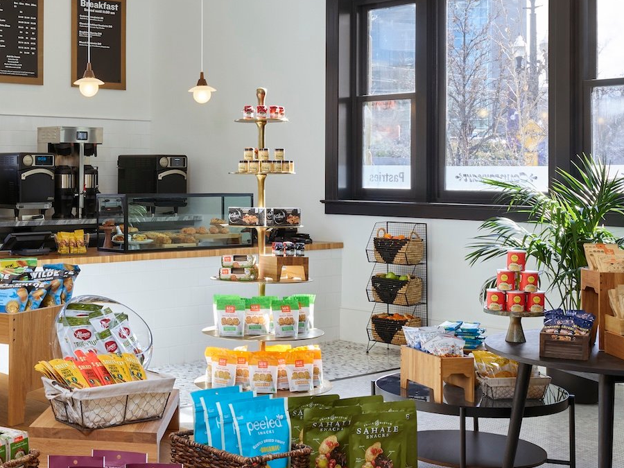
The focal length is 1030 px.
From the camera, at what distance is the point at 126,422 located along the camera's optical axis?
1955 mm

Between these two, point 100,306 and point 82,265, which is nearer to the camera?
point 100,306

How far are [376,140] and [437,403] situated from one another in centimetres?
430

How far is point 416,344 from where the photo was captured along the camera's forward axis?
180 inches

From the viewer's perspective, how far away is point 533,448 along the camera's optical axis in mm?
4735

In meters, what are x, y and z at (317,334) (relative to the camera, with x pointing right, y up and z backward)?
(0.01, -0.42, -4.33)

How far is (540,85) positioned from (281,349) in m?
5.31

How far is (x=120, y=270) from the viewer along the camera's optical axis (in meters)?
6.63

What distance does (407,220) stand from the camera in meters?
7.98

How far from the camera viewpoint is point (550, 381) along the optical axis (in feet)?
15.5

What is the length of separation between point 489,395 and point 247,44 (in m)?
5.28

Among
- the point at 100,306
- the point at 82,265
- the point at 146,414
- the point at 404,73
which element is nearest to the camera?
the point at 146,414

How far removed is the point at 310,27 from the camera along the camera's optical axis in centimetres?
848

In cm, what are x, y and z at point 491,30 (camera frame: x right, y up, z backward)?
(124, 145, -769)

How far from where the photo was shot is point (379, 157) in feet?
27.3

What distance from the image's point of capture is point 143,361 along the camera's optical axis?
2.40m

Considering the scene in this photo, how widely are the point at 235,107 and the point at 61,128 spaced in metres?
1.60

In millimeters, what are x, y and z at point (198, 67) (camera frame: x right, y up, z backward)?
(-1042, 1517, -9329)

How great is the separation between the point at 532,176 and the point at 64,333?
5.55 m

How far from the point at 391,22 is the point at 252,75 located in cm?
134

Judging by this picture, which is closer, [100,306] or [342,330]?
[100,306]

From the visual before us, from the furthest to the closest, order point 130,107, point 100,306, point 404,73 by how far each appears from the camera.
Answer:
point 130,107 → point 404,73 → point 100,306
